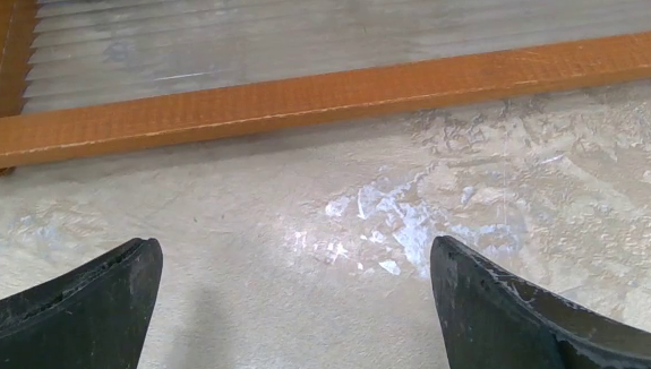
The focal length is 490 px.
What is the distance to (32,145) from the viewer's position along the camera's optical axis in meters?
0.19

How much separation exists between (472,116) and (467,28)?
2.06 inches

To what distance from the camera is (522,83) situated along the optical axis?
20.1 cm

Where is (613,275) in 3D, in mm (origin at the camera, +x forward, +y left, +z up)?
(190, -111, -35)

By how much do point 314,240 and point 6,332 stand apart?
129 millimetres

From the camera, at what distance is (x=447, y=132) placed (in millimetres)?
219

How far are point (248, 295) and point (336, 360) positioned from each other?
40 mm

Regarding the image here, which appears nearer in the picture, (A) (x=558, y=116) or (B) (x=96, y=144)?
(B) (x=96, y=144)

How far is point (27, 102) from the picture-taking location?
0.740 feet

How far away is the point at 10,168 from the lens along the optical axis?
0.694ft

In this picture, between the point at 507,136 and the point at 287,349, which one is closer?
the point at 287,349

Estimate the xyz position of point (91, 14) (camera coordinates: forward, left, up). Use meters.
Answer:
(0.250, 0.124, 0.090)

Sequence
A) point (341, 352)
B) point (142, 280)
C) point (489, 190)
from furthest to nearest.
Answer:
point (489, 190) → point (341, 352) → point (142, 280)

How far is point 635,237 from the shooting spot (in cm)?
19.7

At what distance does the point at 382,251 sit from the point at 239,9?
148 millimetres

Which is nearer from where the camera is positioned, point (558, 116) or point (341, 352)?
point (341, 352)

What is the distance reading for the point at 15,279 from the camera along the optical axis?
189mm

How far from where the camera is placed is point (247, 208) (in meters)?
0.20

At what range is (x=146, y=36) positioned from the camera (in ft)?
0.80

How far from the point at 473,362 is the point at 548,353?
3.7 cm

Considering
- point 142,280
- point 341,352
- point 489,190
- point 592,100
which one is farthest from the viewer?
point 592,100

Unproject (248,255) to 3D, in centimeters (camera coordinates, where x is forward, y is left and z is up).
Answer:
(19.4, 3.1, -2.8)

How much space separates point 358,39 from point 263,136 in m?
0.07
